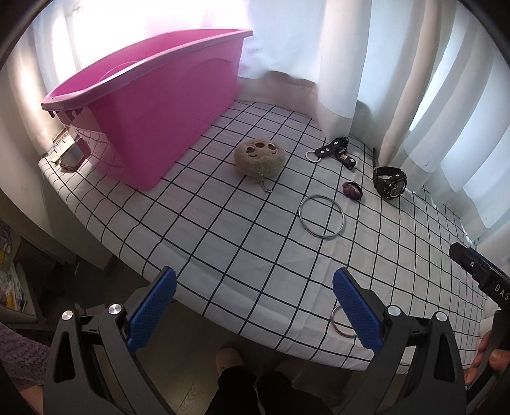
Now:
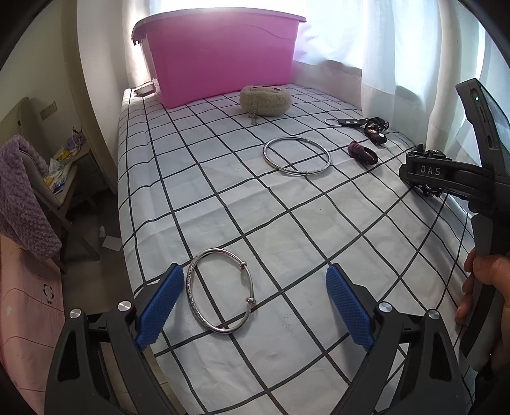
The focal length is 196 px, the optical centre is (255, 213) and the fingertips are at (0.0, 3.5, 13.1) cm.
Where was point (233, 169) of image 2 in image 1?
[301, 254]
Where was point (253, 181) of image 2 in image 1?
[319, 256]
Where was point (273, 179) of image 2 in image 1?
[327, 248]
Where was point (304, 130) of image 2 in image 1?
[306, 182]
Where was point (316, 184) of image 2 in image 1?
[347, 237]
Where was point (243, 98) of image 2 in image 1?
[245, 166]
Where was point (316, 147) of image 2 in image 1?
[326, 200]
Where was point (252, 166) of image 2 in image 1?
[308, 244]
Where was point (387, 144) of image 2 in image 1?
[355, 164]
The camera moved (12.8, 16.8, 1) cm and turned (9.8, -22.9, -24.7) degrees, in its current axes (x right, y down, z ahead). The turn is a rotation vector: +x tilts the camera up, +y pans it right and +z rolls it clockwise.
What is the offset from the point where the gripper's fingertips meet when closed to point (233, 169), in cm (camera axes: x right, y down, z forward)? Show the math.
Same point in image 1: (301, 254)
Lens distortion: small
With the camera's turn undone = (301, 254) rotated by (-9.8, 22.9, 24.7) degrees = (364, 341)
Shift in y = 341 - 169 = 172 px
Pixels from centre = 341 - 213 = 128 px
Depth = (focal length * move down - pixels from centre * move ahead) / shift = (196 * 16.8 - 128 * 1) / 172 = (3292.8 - 128) / 172 = 3164.8 / 172 = 18.4 cm
Right of the camera ≈ -2.1 cm
Down from the camera ≈ -4.3 cm
From the fingertips = (right, down, depth) - fingertips = (-2.1, -4.3, 18.4) - (0.0, 3.5, 13.1) = (-2.1, -7.8, 5.3) cm
Would closing now pinch that exact spot? no
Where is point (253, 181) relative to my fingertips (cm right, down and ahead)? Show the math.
Same point in image 1: (319, 256)
Lens distortion: small
With the camera's turn undone = (319, 256) rotated by (-9.8, 22.9, 24.7) degrees = (388, 358)
Shift in y = 358 - 181 = 177 px
Pixels from centre = 358 - 213 = 145 px
Depth = (focal length * move down - pixels from centre * move ahead) / shift = (196 * 16.8 - 145 * 1) / 177 = (3292.8 - 145) / 177 = 3147.8 / 177 = 17.8 cm
Right of the camera = (x - centre x) * depth / focal length = (253 - 255) * 17.8 / 196 = -0.2 cm
Down from the camera = (y - centre y) * depth / focal length = (181 - 213) * 17.8 / 196 = -2.9 cm
From the fingertips = (right, down, depth) - fingertips = (-0.2, -2.9, 17.8) - (0.0, 3.5, 13.1) = (-0.2, -6.4, 4.7) cm
Would closing now pinch that exact spot? no
